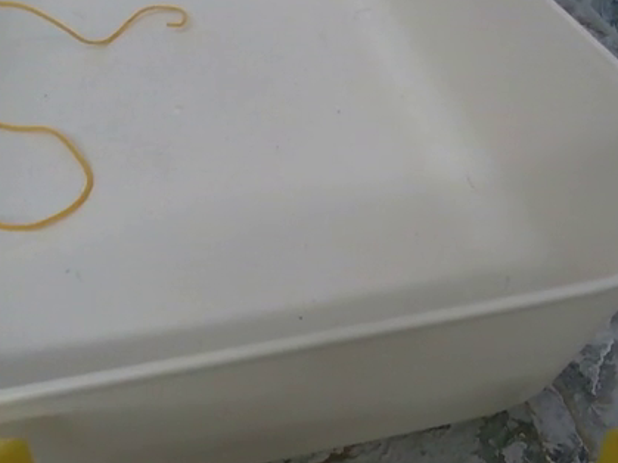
Say the depth of the point at column 301, row 49.
a) 1.49 metres b) 0.52 metres c) 0.88 metres d) 0.31 metres
d
Report the depth value at the point at column 426, row 451.
a) 0.32 metres b) 0.04 metres c) 0.08 metres d) 0.16 metres
d
Check whether the point at column 142, row 31 lies at a greater depth than the point at column 73, row 459.
a) Yes b) No
a
distance from camera to the point at column 574, row 157?
a) 0.08 metres b) 0.17 metres
b
Calculate the distance from the point at column 301, row 49 to the point at column 574, row 157.
a) 0.35 metres b) 0.09 metres c) 0.18 metres
c
ok so the point at column 251, row 446 and the point at column 232, row 199, which one is further away from the camera in this shot
a) the point at column 232, row 199 b) the point at column 251, row 446
a
Let me check the distance from the point at column 73, row 459 to the point at column 232, row 199.
a) 0.13 metres b) 0.26 metres
a
